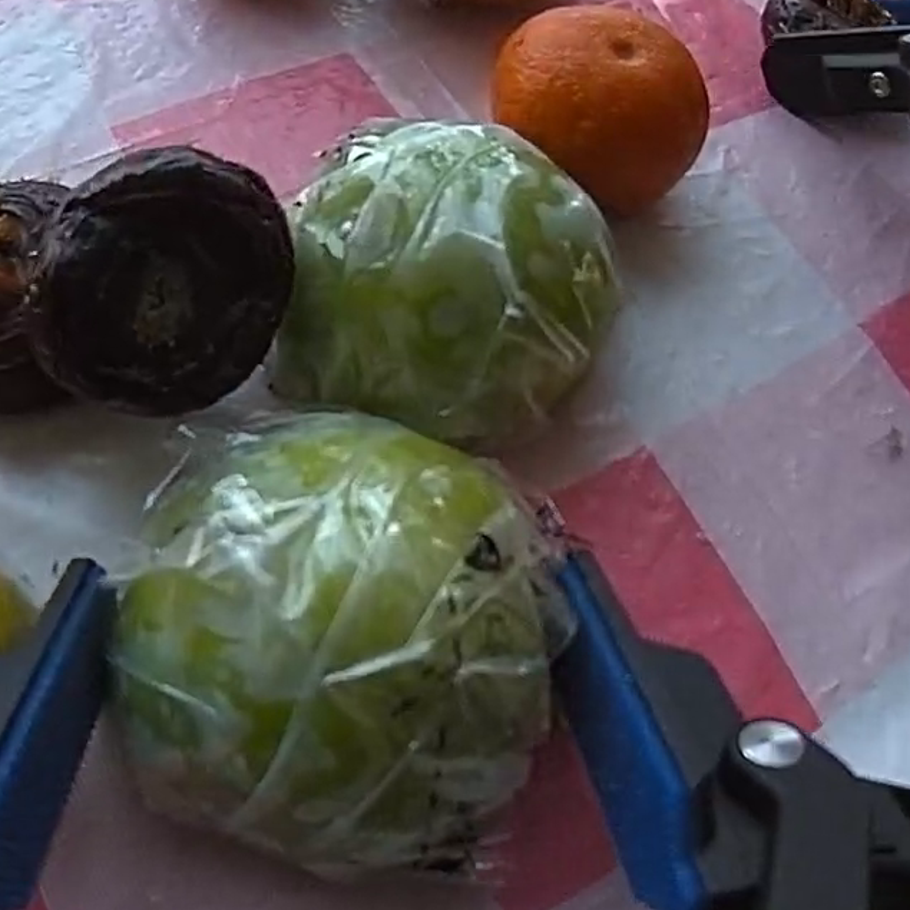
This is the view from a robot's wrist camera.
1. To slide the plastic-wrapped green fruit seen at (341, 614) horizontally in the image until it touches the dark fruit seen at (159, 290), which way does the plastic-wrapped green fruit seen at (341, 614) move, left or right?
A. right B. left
B. left
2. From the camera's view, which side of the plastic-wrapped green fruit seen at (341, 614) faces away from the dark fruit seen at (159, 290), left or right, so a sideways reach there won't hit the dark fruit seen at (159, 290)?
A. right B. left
A. right
